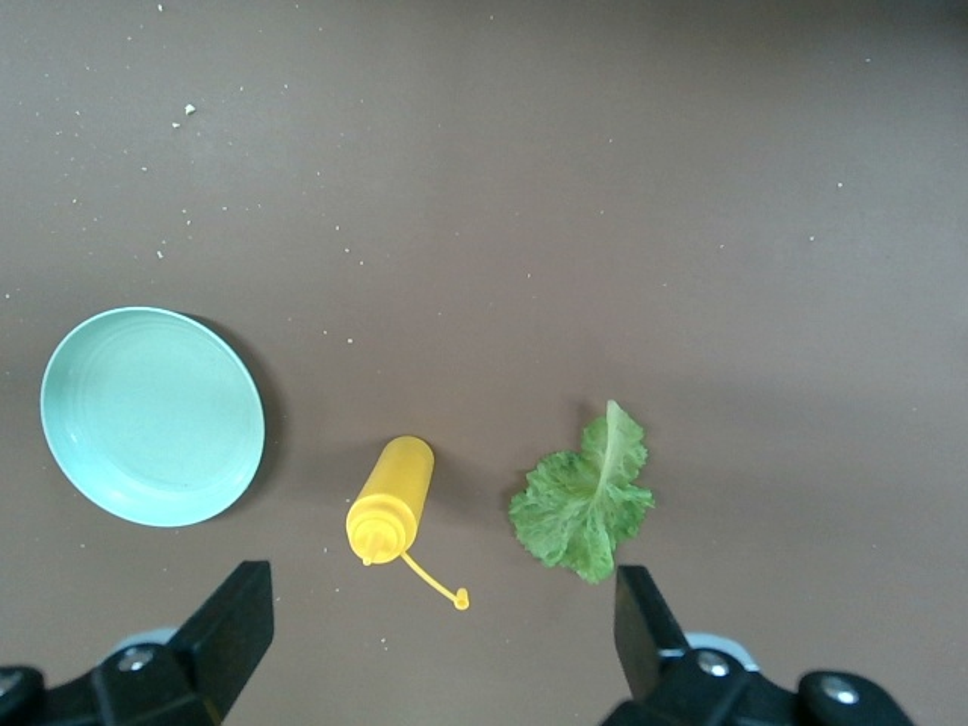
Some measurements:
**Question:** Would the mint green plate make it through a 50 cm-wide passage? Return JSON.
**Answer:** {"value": true}

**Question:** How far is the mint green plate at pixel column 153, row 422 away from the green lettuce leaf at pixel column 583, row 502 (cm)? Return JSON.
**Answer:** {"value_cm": 39.0}

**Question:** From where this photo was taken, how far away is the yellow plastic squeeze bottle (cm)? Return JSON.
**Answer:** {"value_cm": 38.3}

